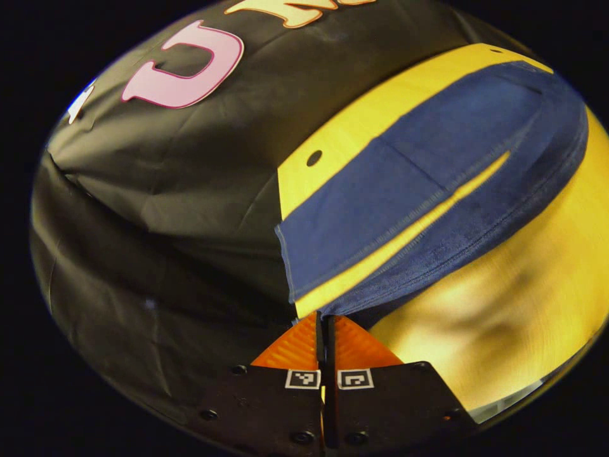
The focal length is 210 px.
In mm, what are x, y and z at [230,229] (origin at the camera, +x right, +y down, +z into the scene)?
(-322, 4, 842)

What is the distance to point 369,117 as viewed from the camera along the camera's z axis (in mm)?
435

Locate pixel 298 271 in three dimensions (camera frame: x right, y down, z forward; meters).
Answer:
(-0.012, 0.092, 0.372)

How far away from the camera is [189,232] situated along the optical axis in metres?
0.773

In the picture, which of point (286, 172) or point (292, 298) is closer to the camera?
point (292, 298)

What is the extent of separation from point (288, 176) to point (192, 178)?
1.192 feet

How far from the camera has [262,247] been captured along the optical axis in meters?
0.959

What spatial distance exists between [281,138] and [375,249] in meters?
0.558

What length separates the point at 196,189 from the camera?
676mm

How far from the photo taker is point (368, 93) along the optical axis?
19.91 inches

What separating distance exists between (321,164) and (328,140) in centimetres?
11.4

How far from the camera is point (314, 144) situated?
1.934ft

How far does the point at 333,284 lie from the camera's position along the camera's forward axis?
0.295 m

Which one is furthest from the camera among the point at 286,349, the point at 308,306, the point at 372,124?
the point at 372,124

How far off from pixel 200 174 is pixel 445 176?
725 mm

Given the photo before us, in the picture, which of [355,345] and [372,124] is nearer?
[355,345]

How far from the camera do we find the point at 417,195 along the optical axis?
0.243 metres

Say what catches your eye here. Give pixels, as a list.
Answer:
- yellow wooden bench (531, 298)
